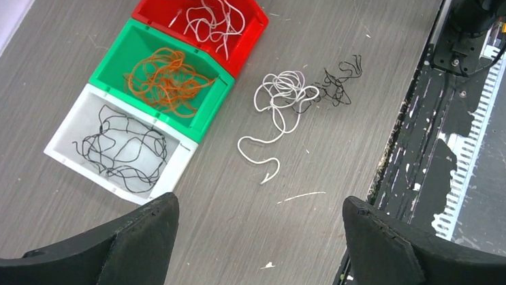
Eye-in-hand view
how long is the white bin seen at (80, 124)
A rough figure will do.
Answer:
about 19 cm
I'm curious how wide the white bin seen at (80, 124) is. A rough figure will do.
Answer:
about 12 cm
Along the viewing direction, how far away is the white bin seen at (80, 124)? A rough figure will do.
Answer:
about 44 cm
Estimate how far from the lens the red bin seen at (161, 11) is. A rough figure will do.
Answer:
about 50 cm
